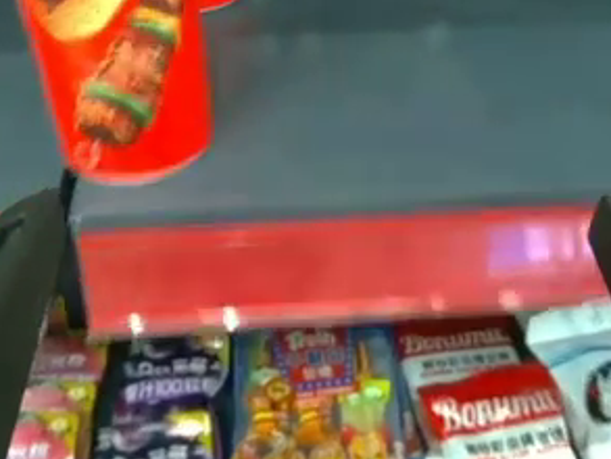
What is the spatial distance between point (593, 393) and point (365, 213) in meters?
0.467

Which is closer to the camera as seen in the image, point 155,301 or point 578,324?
point 155,301

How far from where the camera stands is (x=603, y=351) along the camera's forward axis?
2.178 ft

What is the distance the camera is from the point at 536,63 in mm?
352

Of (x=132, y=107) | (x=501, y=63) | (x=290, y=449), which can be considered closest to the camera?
(x=132, y=107)

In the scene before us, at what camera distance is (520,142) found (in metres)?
0.300

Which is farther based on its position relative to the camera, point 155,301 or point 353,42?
point 353,42

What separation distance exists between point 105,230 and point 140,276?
2.2 centimetres

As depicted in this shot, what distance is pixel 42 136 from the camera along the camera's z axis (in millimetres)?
305

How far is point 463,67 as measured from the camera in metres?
0.350

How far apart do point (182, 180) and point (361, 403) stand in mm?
410

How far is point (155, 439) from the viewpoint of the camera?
24.68 inches

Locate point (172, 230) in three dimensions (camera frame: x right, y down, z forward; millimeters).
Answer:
(-52, 1, 262)

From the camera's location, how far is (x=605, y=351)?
66.4 centimetres

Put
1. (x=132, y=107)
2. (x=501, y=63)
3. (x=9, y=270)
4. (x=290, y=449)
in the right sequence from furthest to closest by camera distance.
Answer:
(x=290, y=449)
(x=501, y=63)
(x=132, y=107)
(x=9, y=270)

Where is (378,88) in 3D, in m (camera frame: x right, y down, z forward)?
(0.035, -0.068, 0.334)

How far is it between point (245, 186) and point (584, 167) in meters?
0.141

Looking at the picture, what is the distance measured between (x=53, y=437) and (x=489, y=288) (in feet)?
1.571

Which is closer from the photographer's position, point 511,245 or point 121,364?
point 511,245

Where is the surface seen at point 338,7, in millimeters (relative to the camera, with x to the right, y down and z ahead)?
(19, -128, 400)

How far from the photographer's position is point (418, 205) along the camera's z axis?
0.269m

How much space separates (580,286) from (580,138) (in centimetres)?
7.0

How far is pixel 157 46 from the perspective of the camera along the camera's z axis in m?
0.247
